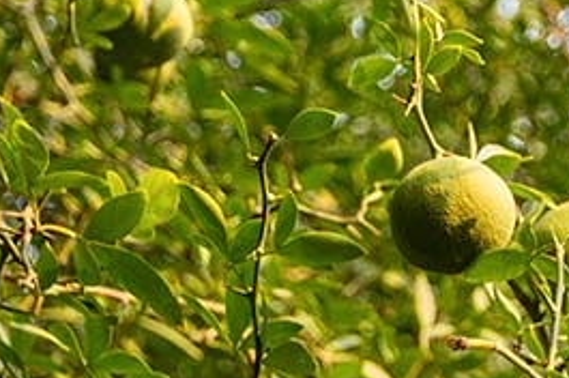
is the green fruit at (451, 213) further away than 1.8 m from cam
No.

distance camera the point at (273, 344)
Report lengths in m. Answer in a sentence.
The distance between the lens and the point at (273, 344) is 0.781 m.

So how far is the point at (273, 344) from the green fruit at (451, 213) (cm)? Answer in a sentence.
The distance separating the point at (273, 344) and the green fruit at (451, 213) is roughly 9.0 cm.

